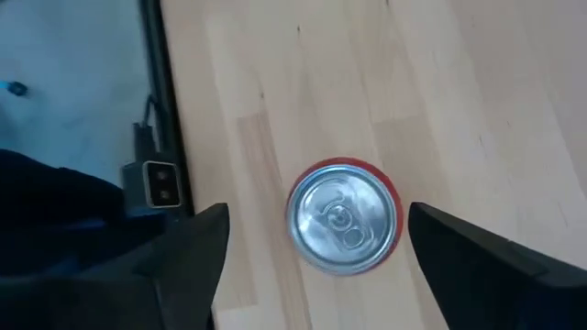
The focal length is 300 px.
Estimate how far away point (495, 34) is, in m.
0.255
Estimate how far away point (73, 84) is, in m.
1.226
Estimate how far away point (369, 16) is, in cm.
28.1
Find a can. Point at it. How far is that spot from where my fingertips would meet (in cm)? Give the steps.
Where the fingertips would meet: pixel (322, 216), depth ~ 10.9 cm
Can: pixel (343, 212), depth ~ 14.9 cm
Ahead = object depth - fingertip depth = 14.9 - 10.9 = 4.0 cm
Right of the fingertips ~ 1.5 cm
Down from the fingertips ~ 0.5 cm
Straight-line distance = sqrt(ahead**2 + right**2 + down**2) = sqrt(4.0**2 + 1.5**2 + 0.5**2) = 4.3 cm
